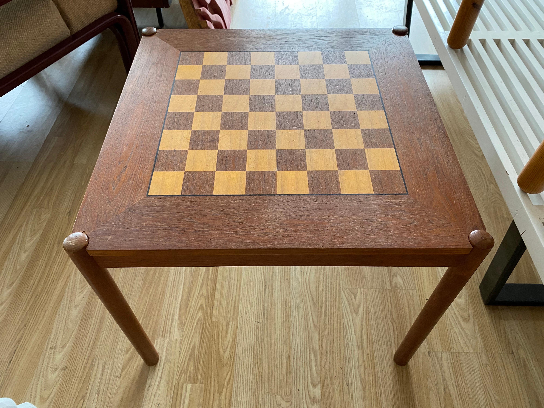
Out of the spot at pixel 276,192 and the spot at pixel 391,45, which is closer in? The spot at pixel 276,192
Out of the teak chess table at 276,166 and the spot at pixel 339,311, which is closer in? The teak chess table at 276,166
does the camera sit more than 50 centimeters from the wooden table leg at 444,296 Yes
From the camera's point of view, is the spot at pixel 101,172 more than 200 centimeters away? No
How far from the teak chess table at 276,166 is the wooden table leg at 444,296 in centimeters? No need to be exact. About 37 centimeters
